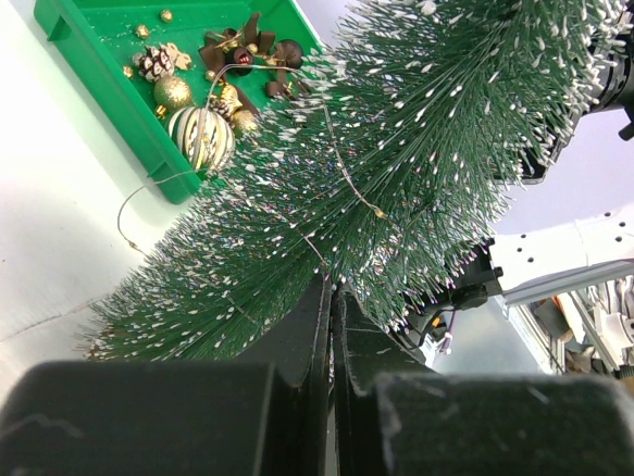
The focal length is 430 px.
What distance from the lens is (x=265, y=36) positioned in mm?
561

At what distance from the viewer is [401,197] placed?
0.152 m

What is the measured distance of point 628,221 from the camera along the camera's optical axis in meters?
0.495

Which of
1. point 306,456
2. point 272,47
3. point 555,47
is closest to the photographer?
point 306,456

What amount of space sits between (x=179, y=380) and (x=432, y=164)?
12.8 centimetres

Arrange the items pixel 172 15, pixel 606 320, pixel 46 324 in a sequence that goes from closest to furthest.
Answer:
pixel 46 324
pixel 172 15
pixel 606 320

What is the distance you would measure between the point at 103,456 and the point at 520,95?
14.7 centimetres

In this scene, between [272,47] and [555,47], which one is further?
[272,47]

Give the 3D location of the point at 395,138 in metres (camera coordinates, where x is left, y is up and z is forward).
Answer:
(-0.027, 0.034, 0.145)

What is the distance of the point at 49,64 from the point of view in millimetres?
388

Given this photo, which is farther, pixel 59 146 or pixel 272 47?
pixel 272 47

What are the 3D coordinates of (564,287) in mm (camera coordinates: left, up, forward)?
(-518, -103, 869)

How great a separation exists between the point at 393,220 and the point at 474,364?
0.684 meters

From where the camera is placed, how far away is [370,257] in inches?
6.35

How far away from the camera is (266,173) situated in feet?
0.565

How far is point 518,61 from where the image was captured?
0.428 feet

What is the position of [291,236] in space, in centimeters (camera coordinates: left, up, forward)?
(1.0, 0.1, 16.9)

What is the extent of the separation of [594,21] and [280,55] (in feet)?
1.759

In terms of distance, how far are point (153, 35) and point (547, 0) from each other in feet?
1.565

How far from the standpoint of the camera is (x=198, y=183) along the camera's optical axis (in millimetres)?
391

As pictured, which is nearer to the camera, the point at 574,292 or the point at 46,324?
the point at 46,324

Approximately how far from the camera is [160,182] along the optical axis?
40.6 cm

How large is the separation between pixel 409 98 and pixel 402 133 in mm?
11
